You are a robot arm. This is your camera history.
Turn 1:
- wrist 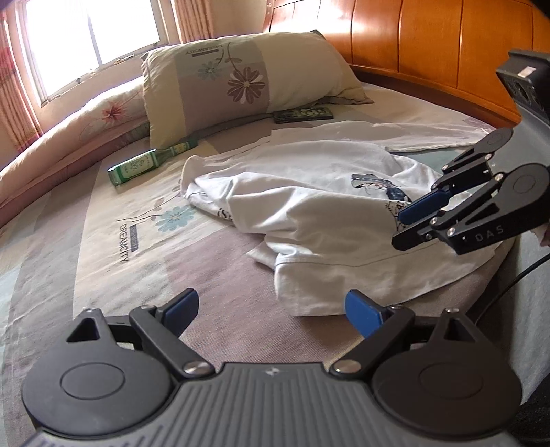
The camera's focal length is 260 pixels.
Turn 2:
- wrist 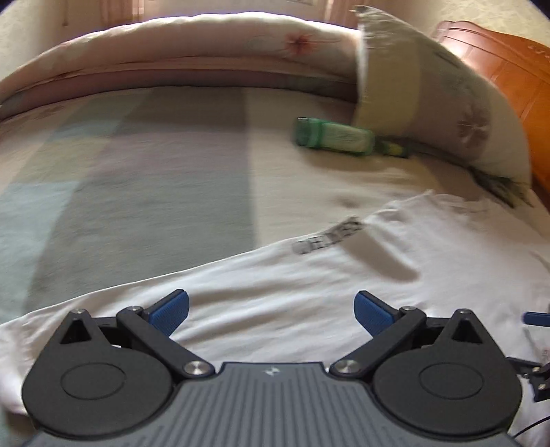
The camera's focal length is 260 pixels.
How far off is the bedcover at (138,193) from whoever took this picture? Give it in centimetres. 26.6 cm
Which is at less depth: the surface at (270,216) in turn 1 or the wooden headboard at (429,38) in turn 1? the surface at (270,216) in turn 1
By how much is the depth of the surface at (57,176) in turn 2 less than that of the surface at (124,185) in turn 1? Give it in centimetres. 27.7 cm
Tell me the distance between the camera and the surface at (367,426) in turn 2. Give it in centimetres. 4.0 cm
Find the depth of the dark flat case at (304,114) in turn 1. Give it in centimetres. 64.3 cm
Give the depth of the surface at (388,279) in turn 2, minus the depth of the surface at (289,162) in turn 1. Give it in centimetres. -22.9 cm
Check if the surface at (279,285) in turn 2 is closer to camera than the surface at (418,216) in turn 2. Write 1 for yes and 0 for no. 1
